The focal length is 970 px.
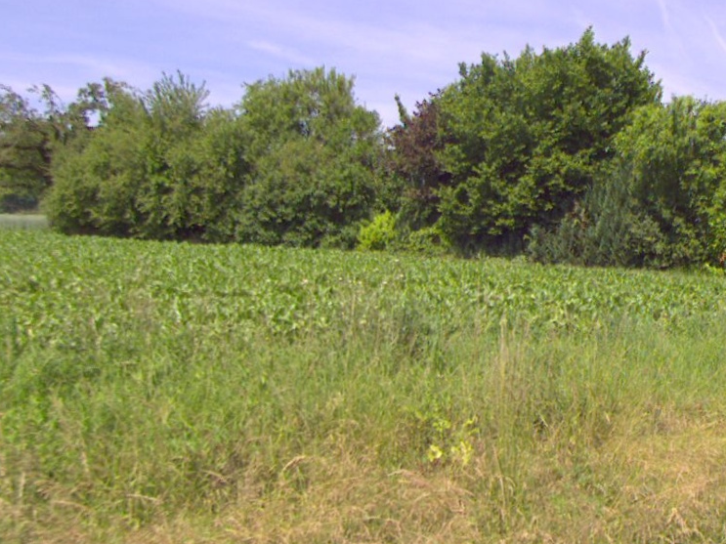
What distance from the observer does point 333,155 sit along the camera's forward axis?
36916 millimetres

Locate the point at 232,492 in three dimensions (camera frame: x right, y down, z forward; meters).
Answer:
(-0.82, 1.33, 6.11)

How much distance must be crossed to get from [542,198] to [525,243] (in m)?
1.51

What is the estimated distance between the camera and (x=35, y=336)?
777cm

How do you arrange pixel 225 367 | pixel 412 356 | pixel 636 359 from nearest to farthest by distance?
1. pixel 225 367
2. pixel 412 356
3. pixel 636 359

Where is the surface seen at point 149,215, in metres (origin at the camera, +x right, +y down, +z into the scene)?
(-8.37, -2.11, 39.91)

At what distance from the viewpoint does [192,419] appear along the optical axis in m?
6.60

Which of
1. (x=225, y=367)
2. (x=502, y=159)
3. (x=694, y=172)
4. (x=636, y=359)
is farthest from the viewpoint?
(x=502, y=159)

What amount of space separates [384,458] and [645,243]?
72.4 feet

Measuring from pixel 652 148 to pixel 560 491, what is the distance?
70.1 feet

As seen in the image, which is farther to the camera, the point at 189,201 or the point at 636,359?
the point at 189,201

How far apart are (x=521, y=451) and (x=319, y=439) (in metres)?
1.82

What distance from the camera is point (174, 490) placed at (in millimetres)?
5808

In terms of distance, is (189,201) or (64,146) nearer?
(189,201)

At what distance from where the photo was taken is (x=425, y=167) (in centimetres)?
3285

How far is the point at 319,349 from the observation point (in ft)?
25.7

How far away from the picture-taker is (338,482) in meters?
6.02

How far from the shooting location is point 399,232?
110ft

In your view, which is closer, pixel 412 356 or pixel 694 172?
pixel 412 356

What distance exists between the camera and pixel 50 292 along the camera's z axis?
12019 millimetres

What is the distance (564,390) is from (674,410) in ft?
6.21

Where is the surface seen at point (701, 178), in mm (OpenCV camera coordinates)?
(9160, -2450, 25717)

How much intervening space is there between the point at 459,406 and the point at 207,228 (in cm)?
3197
